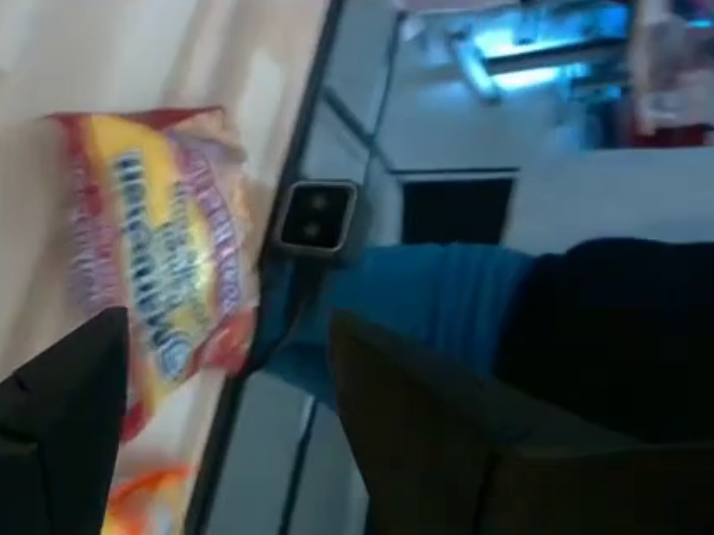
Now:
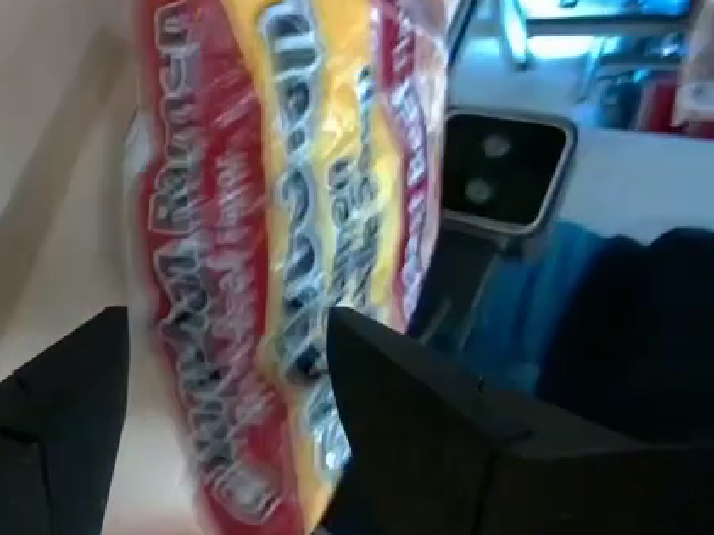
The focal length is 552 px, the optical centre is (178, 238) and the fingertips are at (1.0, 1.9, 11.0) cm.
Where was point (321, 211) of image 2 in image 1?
[155, 246]
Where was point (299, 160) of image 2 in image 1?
[137, 221]
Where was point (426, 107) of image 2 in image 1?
[232, 201]
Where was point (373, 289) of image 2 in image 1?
[199, 294]
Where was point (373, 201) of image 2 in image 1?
[193, 245]
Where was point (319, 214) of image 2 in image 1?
[154, 248]
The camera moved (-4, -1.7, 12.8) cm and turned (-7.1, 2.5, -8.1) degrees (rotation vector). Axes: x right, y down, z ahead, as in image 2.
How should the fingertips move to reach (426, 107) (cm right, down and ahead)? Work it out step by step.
Same point in image 1: (232, 201)
Lens distortion: small
Corrected for the turn = (232, 201) rotated by (7.1, -2.5, 8.1) degrees = (218, 138)
Parallax in x = 218 - 426 = -208 px
Pixels from centre = 218 - 178 = 40 px
Depth = (focal length × move right - pixels from centre × move ahead) / parallax = (552 × (-4) - 40 × 12.8) / (-208) = (-2208 - 512) / (-208) = -2720 / (-208) = 13.1 cm
Right of the camera = (x - centre x) × depth / focal length = (426 - 178) × 13.1 / 552 = 5.9 cm
Down from the camera = (y - centre y) × depth / focal length = (107 - 238) × 13.1 / 552 = -3.1 cm
From the fingertips = (right, down, depth) - fingertips = (5.9, -3.1, 13.1) - (1.0, 1.9, 11.0) = (4.9, -5.0, 2.1) cm
Would closing now pinch that exact spot? no
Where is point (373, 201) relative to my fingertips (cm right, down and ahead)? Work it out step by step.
Same point in image 1: (193, 245)
Lens distortion: small
Corrected for the turn = (193, 245) rotated by (7.1, -2.5, 8.1) degrees = (173, 177)
Parallax in x = 173 - 373 = -200 px
Pixels from centre = 173 - 178 = -5 px
Depth = (focal length × move right - pixels from centre × move ahead) / parallax = (552 × (-4) - (-5) × 12.8) / (-200) = (-2208 - (-64)) / (-200) = -2144 / (-200) = 10.7 cm
Right of the camera = (x - centre x) × depth / focal length = (373 - 178) × 10.7 / 552 = 3.8 cm
Down from the camera = (y - centre y) × depth / focal length = (201 - 238) × 10.7 / 552 = -0.7 cm
From the fingertips = (right, down, depth) - fingertips = (3.8, -0.7, 10.7) - (1.0, 1.9, 11.0) = (2.8, -2.6, -0.3) cm
Would closing now pinch that exact spot? no
